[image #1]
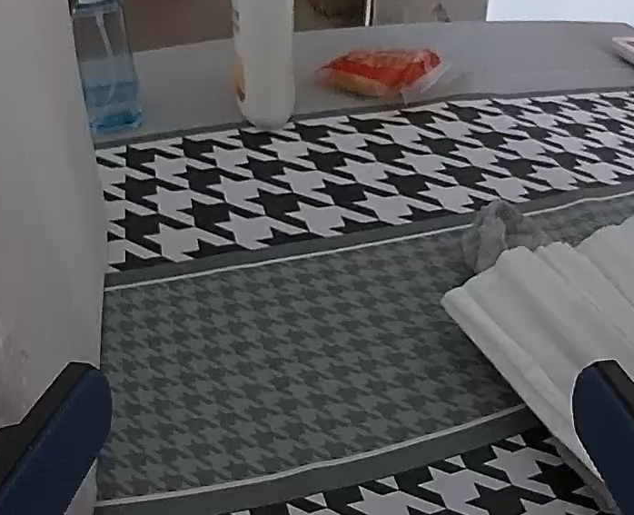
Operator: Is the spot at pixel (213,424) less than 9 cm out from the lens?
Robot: nope
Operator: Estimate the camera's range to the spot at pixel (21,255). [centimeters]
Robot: roughly 13.7 cm
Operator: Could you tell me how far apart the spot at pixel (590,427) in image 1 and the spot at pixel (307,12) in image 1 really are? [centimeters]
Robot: roughly 301.5 cm
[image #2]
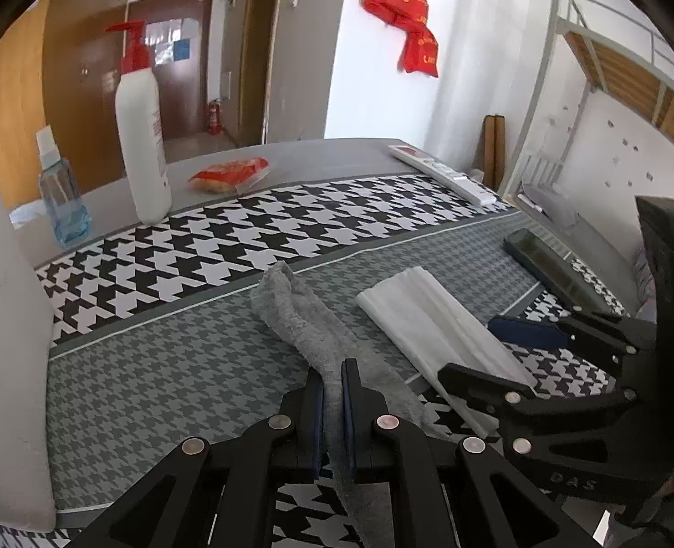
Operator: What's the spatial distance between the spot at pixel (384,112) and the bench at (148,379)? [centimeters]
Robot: roughly 154.5 cm
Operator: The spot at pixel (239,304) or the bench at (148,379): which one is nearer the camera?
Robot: the bench at (148,379)
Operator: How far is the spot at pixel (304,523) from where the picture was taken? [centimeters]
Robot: roughly 8.4 cm
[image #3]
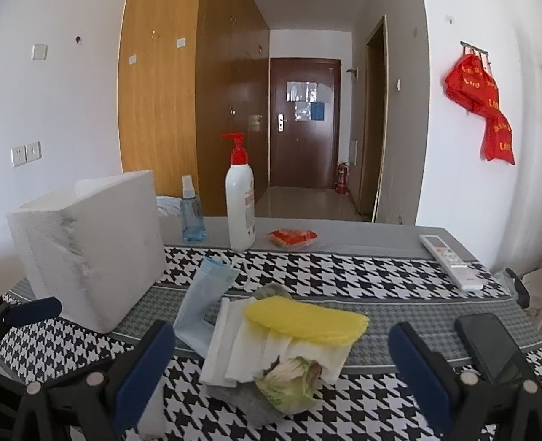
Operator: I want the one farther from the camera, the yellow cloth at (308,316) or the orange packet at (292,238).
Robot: the orange packet
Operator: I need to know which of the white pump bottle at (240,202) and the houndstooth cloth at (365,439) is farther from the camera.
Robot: the white pump bottle
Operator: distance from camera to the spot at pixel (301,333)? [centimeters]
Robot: roughly 21.0 cm
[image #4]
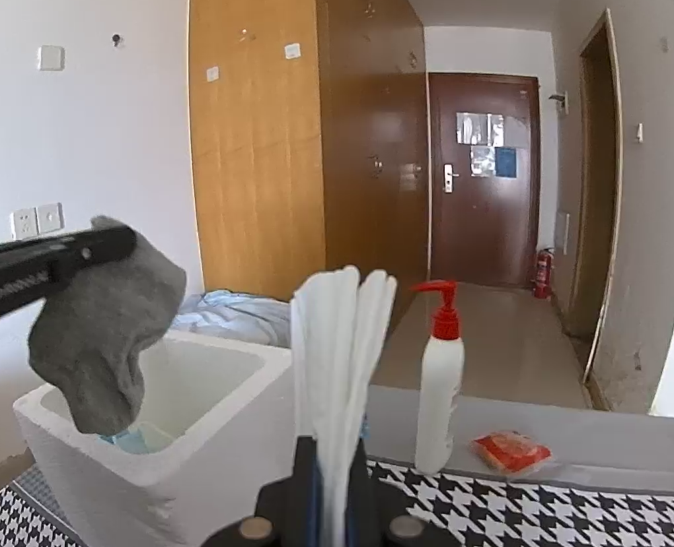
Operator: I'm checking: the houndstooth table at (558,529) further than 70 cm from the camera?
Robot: nope
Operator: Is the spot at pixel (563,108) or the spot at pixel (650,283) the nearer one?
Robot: the spot at pixel (650,283)
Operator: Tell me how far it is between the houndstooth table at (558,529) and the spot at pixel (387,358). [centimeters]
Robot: roughly 203.9 cm
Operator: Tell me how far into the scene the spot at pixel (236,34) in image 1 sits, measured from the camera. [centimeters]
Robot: roughly 31.4 cm
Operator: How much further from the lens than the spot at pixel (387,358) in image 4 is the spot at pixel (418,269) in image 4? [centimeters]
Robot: roughly 117.3 cm
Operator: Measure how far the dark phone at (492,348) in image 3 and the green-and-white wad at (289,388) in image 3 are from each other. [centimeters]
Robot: roughly 24.5 cm
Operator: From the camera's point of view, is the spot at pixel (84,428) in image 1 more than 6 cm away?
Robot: yep
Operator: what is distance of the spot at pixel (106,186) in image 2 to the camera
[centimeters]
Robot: roughly 28.1 cm
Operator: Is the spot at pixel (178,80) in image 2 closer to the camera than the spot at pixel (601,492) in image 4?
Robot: nope
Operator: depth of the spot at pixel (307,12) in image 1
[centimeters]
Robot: roughly 279.5 cm
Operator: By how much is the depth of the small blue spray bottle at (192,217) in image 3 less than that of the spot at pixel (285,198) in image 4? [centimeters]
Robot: 103.5 cm
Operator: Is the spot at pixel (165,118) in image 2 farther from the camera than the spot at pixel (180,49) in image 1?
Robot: yep
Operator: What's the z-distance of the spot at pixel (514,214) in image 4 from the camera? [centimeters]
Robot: roughly 351.6 cm
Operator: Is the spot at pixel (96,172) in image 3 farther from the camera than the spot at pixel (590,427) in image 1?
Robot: yep
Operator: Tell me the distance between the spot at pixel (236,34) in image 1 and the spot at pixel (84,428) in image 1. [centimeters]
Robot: roughly 27.1 cm
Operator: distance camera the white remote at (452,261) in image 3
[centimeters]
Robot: roughly 36.0 cm
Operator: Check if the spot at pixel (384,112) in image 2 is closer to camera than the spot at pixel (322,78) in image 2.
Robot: nope
